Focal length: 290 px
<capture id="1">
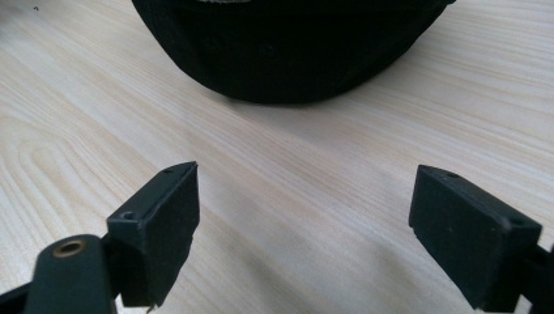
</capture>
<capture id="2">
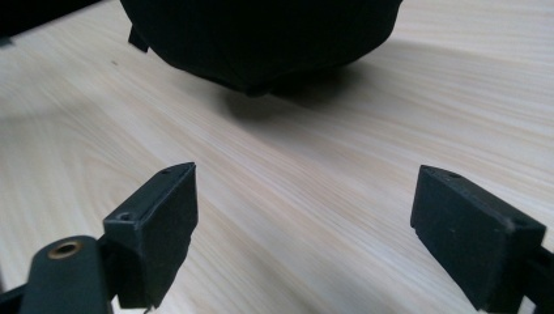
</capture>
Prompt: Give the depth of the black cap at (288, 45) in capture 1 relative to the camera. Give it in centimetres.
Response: 11.9

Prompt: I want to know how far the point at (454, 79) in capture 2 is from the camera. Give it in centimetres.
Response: 21.0

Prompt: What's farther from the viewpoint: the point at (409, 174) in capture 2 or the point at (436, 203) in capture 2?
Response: point at (409, 174) in capture 2

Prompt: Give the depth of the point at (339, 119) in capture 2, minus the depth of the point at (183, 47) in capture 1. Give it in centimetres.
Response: 7.3

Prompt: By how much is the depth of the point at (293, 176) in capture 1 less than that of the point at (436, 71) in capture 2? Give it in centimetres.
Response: 7.9

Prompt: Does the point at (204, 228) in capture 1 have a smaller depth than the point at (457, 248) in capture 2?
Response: no

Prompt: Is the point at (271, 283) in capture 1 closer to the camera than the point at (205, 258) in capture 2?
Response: yes

